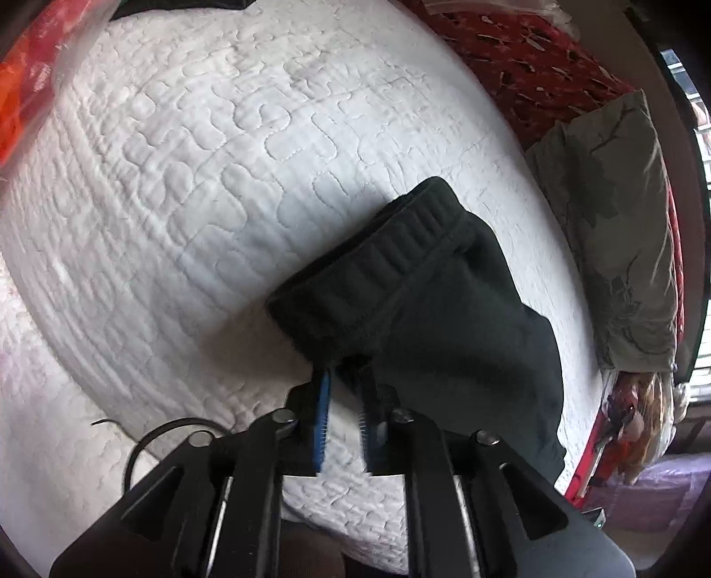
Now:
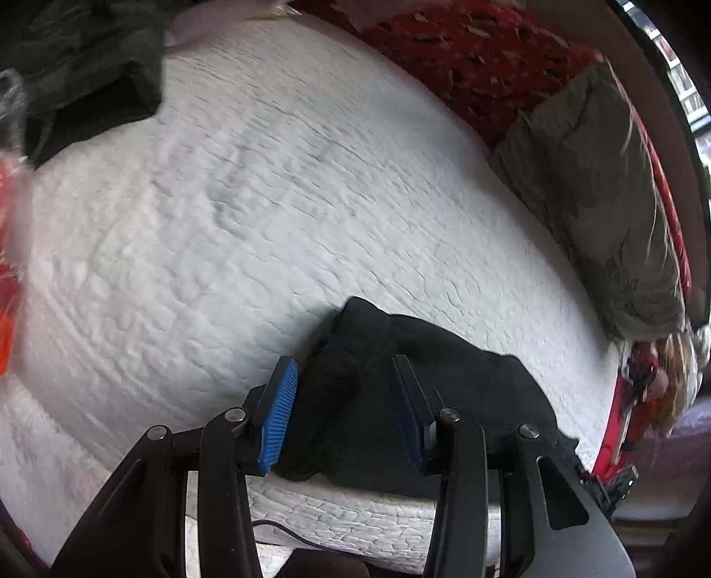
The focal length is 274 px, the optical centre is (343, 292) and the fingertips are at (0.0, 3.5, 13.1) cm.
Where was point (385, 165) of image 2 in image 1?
[444, 111]
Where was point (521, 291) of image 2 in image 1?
[543, 270]
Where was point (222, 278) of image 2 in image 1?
[292, 121]
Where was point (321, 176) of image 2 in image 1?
[392, 94]
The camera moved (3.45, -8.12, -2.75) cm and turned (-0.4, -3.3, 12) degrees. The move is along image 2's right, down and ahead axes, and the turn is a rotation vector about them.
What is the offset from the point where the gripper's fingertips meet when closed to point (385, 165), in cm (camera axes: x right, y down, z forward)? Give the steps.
Same point in image 1: (444, 111)
Lens distortion: too large to triangulate
Estimated depth ≈ 24.0 cm
Right of the camera ≈ 4.0 cm
Down from the camera ≈ -12.1 cm
From the fingertips = (right, down, depth) − fingertips = (4.0, -12.1, 24.0) − (0.0, 3.5, 13.1) = (4.0, -15.6, 10.9) cm
Would closing now pinch that exact spot? no
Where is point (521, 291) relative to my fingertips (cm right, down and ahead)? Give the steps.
Same point in image 1: (543, 270)
Lens distortion: too large to triangulate
Estimated depth ≈ 28.4 cm
Right of the camera ≈ 21.8 cm
Down from the camera ≈ 0.0 cm
From the fingertips = (right, down, depth) − fingertips = (21.8, 0.0, 28.4) − (0.0, 3.5, 13.1) = (21.8, -3.5, 15.3) cm
Would closing now pinch that exact spot? no
